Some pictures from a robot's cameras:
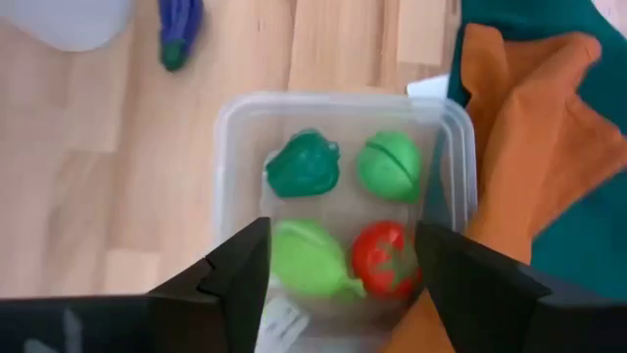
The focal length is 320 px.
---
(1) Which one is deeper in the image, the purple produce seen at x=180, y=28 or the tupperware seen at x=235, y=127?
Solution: the purple produce
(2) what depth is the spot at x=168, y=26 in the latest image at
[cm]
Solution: 24.8 centimeters
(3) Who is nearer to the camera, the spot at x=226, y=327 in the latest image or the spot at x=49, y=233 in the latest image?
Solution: the spot at x=226, y=327 in the latest image
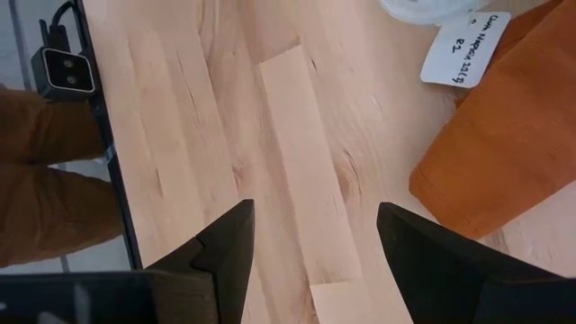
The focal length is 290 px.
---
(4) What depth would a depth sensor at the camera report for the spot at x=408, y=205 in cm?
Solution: 20.6 centimeters
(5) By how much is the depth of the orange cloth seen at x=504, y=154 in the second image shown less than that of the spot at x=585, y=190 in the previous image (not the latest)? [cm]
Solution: 11.7 centimeters
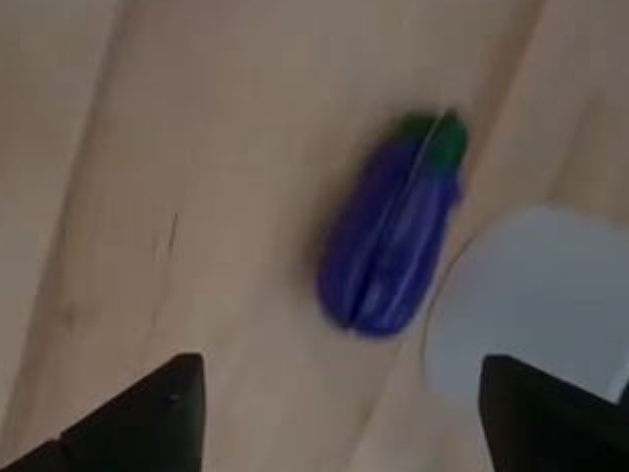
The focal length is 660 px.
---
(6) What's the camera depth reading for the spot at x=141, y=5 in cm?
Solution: 15.7 centimeters
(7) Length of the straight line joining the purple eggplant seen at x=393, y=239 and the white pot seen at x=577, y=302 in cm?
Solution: 7.1 centimeters
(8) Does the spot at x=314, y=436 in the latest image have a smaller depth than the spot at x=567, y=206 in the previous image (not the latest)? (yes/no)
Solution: no
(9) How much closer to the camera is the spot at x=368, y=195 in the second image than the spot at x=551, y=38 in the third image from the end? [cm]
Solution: 4.9 centimeters
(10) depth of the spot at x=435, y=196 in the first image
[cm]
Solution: 25.9 centimeters
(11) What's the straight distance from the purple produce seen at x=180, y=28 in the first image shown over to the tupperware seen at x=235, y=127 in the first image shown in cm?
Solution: 10.7 centimeters
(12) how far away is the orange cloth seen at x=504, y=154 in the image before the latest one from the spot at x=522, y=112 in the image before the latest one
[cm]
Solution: 2.2 centimeters
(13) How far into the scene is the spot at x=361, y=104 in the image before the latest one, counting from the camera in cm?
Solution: 21.5 centimeters
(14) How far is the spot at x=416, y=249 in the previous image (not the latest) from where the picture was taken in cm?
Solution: 8.2 centimeters
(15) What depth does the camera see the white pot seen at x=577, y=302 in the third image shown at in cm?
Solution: 21.8 centimeters
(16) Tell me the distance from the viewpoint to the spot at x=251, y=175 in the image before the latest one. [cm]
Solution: 25.9 centimeters
